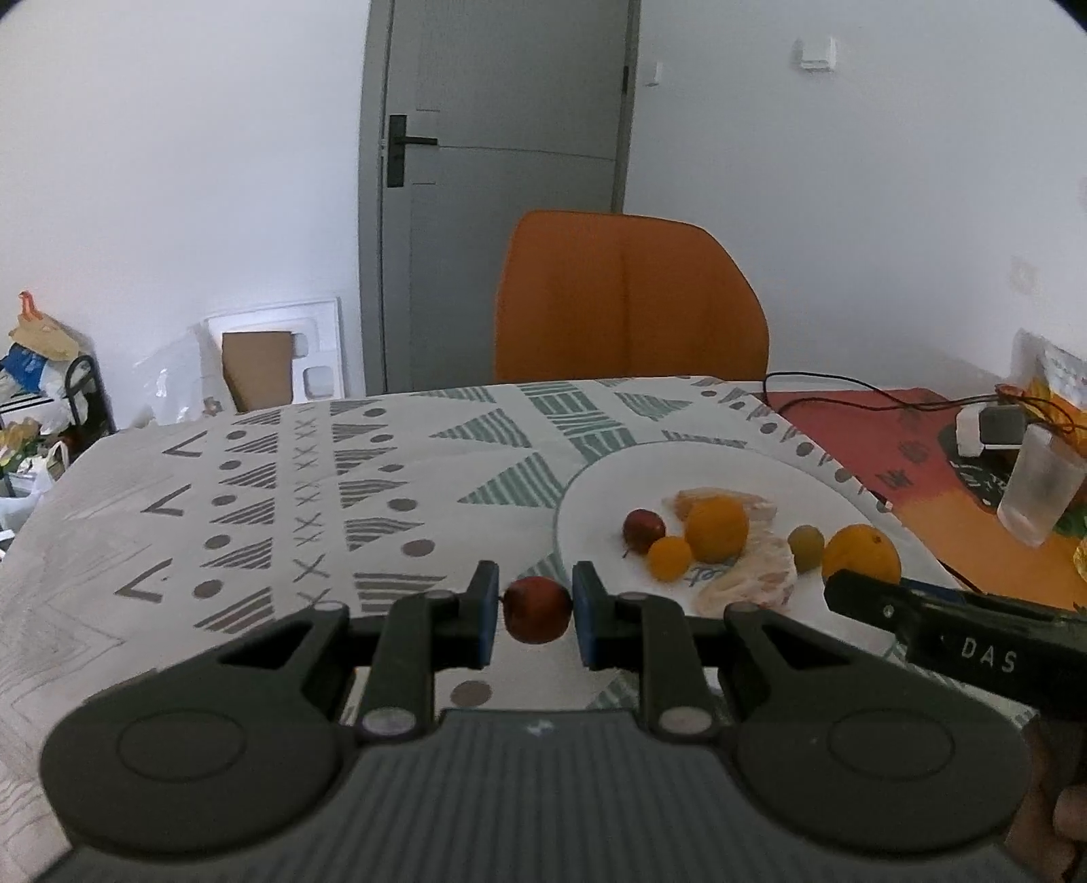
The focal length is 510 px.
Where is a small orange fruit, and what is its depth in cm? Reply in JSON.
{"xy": [670, 557], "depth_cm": 26.8}
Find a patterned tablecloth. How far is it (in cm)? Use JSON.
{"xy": [285, 490], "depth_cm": 32.4}
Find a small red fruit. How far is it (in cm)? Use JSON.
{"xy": [536, 609], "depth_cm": 12.9}
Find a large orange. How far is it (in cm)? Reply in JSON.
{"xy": [861, 552], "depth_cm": 18.8}
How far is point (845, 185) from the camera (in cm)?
78.4
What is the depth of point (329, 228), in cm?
135.8
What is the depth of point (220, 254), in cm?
126.2
